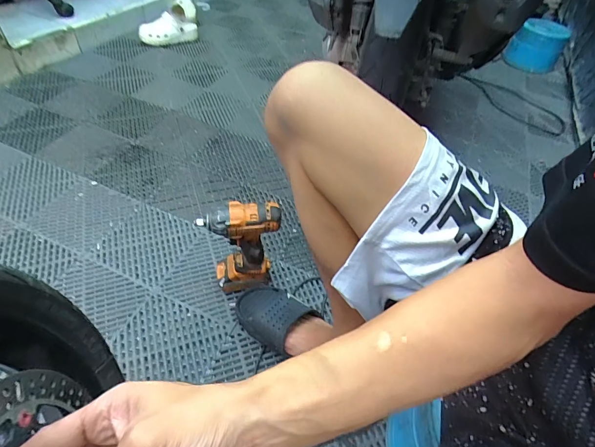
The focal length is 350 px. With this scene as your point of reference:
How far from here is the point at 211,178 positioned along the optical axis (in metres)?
1.02

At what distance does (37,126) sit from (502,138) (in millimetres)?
1594

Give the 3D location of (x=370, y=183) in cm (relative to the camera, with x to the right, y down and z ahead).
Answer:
(7.7, -4.3, 36.7)

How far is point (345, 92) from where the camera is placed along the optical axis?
1.200 ft

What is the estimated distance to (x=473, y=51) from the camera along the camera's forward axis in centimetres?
83.1

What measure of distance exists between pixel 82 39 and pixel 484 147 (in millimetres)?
1638

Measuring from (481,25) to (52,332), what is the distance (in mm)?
982

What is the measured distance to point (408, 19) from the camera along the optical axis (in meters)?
0.63

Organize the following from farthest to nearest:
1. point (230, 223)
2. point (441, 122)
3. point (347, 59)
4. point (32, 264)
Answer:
point (441, 122), point (347, 59), point (32, 264), point (230, 223)

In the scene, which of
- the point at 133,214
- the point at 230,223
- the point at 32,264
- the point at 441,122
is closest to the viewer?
the point at 230,223

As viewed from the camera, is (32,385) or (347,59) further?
(347,59)

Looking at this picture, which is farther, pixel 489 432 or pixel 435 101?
pixel 435 101

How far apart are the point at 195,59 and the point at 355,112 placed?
140.0cm

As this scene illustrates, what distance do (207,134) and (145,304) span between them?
0.62 m

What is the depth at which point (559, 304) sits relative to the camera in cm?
27.5

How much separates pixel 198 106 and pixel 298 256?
72.8cm

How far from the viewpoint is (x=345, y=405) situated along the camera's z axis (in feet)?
0.77

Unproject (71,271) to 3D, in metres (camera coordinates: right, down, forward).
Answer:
(-0.503, 0.106, 0.773)

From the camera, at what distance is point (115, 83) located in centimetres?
130.9

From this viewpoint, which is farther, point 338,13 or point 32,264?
point 338,13

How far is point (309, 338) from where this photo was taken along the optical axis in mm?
630

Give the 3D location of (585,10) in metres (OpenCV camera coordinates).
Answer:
(1.474, -1.092, 1.782)

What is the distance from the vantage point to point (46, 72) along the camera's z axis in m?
1.34
